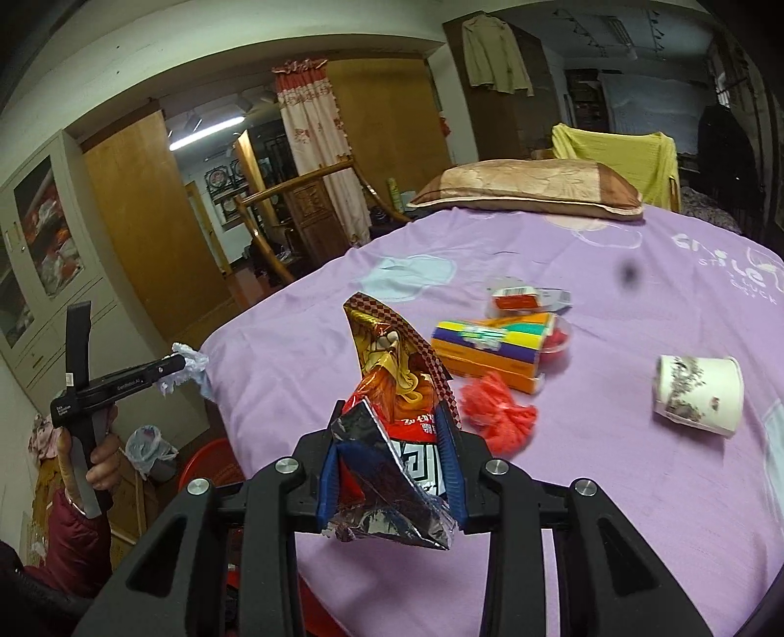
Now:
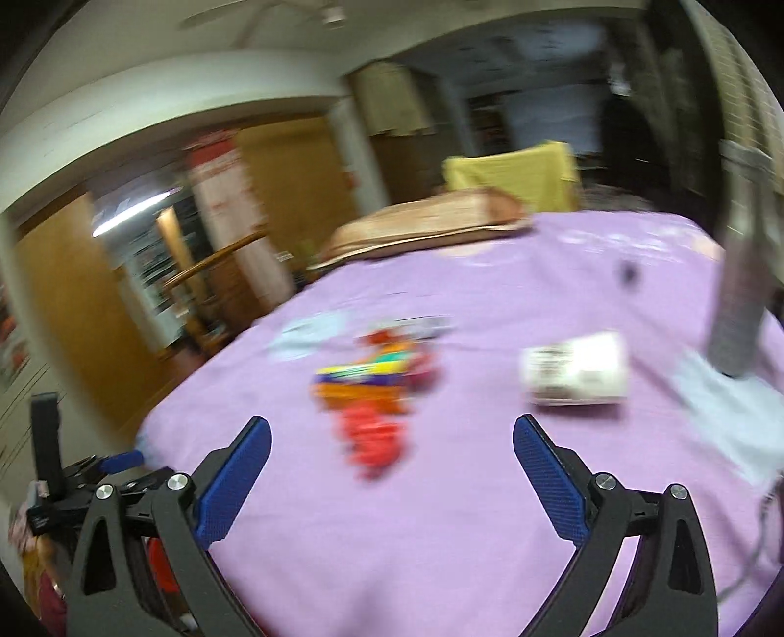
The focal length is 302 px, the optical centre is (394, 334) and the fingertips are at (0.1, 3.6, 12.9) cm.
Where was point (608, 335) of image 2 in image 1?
[733, 366]
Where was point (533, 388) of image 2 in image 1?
[663, 399]
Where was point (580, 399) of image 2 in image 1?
[700, 423]
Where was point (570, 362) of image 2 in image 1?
[699, 382]
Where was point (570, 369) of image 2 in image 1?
[697, 389]
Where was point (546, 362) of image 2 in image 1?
[681, 376]
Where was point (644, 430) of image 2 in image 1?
[735, 469]
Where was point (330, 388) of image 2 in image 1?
[448, 347]
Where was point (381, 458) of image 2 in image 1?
[516, 446]
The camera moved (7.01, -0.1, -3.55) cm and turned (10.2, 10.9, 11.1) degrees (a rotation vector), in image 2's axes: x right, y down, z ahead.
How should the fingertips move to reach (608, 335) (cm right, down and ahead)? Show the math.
Match in image 1: (733, 366)
Lens distortion: too large to triangulate
Depth by eye ≈ 20.6 cm
Right of the camera ≈ 17.9 cm
Down from the camera ≈ 0.1 cm
Offset = (right, down, depth) - fingertips = (17.9, 0.1, 20.6) - (0.1, 3.6, 12.9) = (17.8, -3.5, 7.7) cm
Would the fingertips close on that exact spot? no
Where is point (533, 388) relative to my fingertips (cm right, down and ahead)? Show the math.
Match in image 1: (663, 399)
Lens distortion: too large to triangulate
Depth by eye ≈ 22.2 cm
Right of the camera ≈ 11.3 cm
Down from the camera ≈ 4.3 cm
Offset = (right, down, depth) - fingertips = (11.3, 4.3, 22.2) - (0.1, 3.6, 12.9) = (11.2, 0.7, 9.3) cm
Would the fingertips close on that exact spot? no
